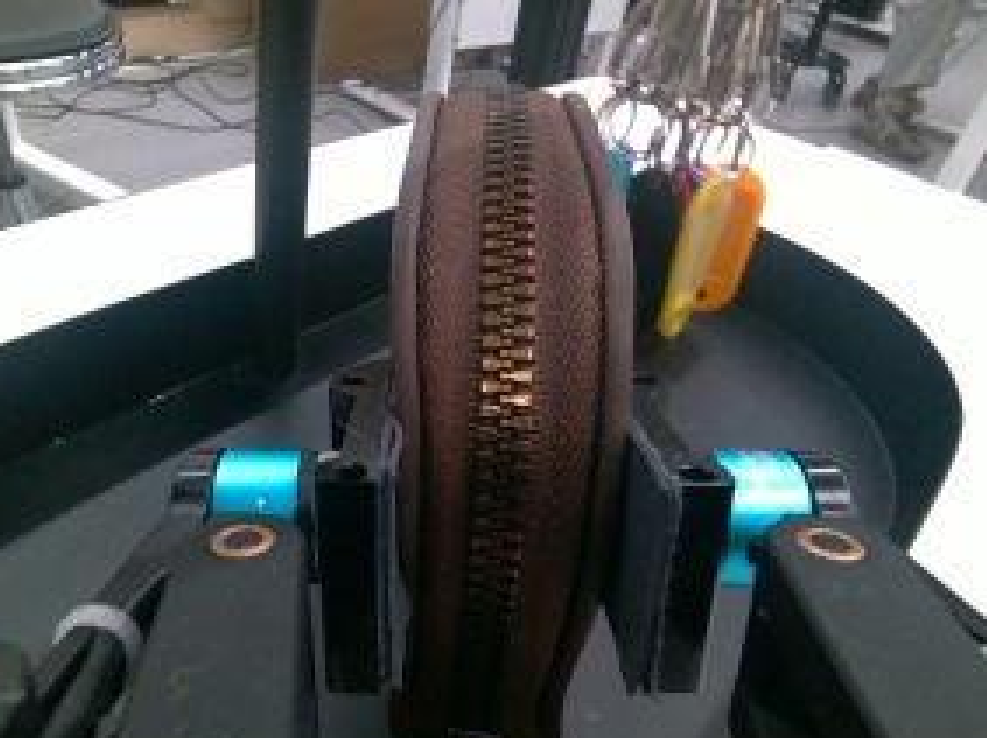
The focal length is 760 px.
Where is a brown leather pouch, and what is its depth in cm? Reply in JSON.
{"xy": [512, 260], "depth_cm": 8.7}
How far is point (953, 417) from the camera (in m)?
0.182
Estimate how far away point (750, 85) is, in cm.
18.9
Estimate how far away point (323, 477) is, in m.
0.083
